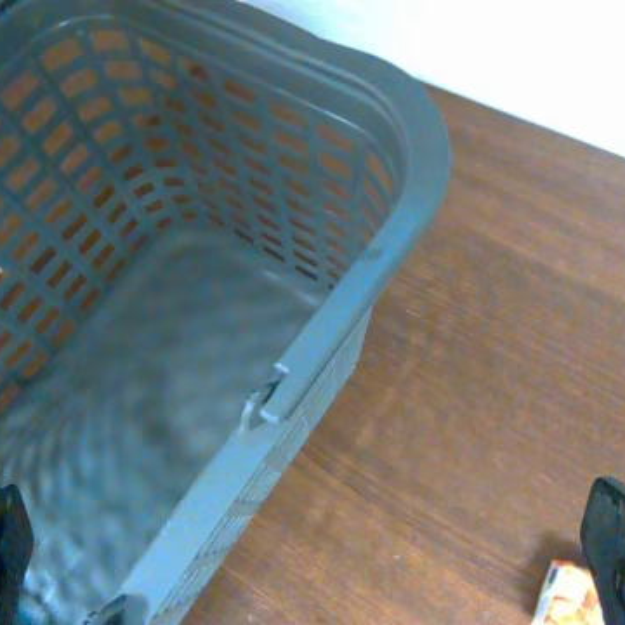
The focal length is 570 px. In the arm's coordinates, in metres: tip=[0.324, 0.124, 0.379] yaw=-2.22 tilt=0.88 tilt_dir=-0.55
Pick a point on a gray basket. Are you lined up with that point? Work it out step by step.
Gray basket: at (78, 259)
Spot straight below the gripper: (363, 554)
Error right in the image ≈ -0.230 m
Error up in the image ≈ 0.226 m
Image right, in the arm's axes = (cos(yaw), sin(yaw)) = (cos(-2.22), sin(-2.22)) = (-0.605, -0.797)
Image up, in the arm's axes = (-sin(yaw), cos(yaw)) = (0.797, -0.605)
Move = error right * image right + error up * image up = -0.230 * (-0.605, -0.797) + 0.226 * (0.797, -0.605) = (0.319, 0.047) m
Target = tip + move = (0.324, 0.124) + (0.319, 0.047) = (0.643, 0.171) m
Distance to move = sqrt(0.319^2 + 0.047^2) = 0.322 m
Lined up (within 0.02 m)? 0.322 >= 0.02, so no
